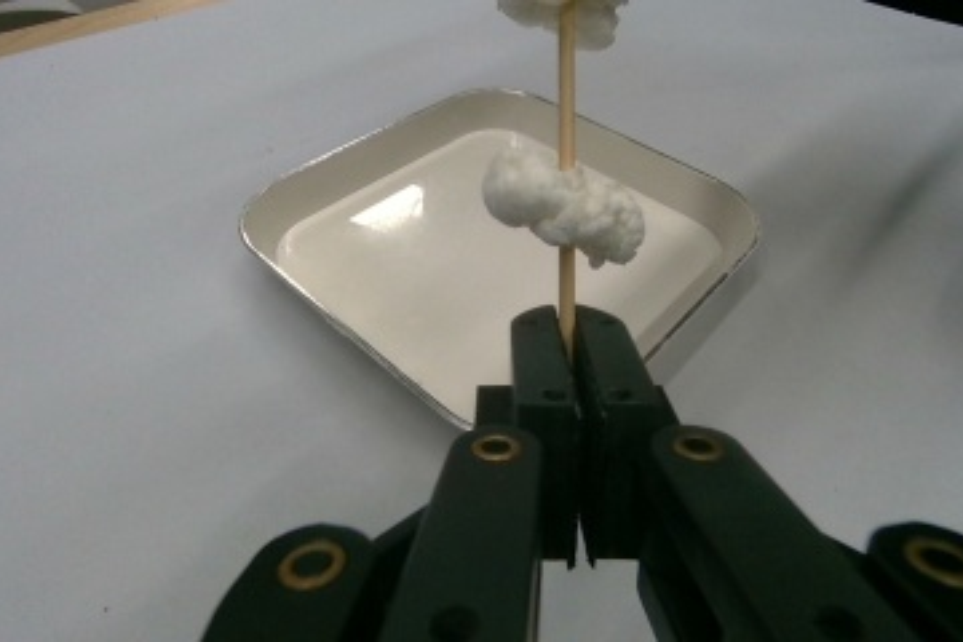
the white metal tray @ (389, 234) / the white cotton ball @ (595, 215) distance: 12.3 centimetres
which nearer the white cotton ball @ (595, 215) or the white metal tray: The white cotton ball
